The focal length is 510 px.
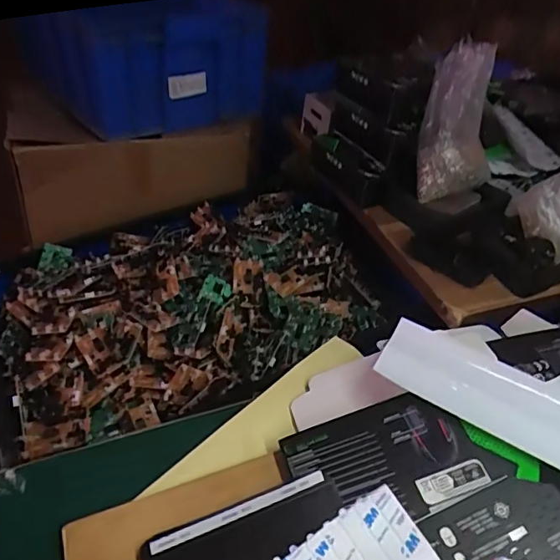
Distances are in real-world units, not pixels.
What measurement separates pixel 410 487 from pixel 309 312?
35.7 centimetres

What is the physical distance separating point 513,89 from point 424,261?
68.4 centimetres

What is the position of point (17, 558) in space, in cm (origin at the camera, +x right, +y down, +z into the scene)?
(-20.3, 21.5, 39.1)

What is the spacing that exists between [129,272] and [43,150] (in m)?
0.250

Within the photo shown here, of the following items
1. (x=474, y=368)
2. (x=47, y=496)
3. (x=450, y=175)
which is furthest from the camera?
(x=450, y=175)

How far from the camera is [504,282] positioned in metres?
0.666

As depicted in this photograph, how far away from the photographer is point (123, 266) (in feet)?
2.642

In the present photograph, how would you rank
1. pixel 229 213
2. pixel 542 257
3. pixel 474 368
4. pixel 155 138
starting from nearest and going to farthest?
1. pixel 474 368
2. pixel 542 257
3. pixel 155 138
4. pixel 229 213

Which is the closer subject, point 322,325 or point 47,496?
point 47,496

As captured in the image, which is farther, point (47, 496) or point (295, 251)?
point (295, 251)

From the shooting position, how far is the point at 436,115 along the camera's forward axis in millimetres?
742

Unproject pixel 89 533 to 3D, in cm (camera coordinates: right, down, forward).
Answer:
(-15.1, 20.2, 40.2)

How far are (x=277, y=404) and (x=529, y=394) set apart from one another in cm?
23.8

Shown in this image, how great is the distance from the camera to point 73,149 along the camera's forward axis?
2.696 ft

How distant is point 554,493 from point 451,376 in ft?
0.404

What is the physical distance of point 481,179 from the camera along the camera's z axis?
78.9 centimetres

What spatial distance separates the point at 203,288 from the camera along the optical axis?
0.750m

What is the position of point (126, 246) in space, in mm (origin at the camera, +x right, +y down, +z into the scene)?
(-270, -58, 890)

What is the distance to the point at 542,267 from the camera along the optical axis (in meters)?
0.675

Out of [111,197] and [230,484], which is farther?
[111,197]

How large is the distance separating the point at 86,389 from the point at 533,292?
59.5cm

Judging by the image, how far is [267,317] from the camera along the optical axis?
74.9 cm

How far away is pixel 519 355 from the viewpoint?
0.529m
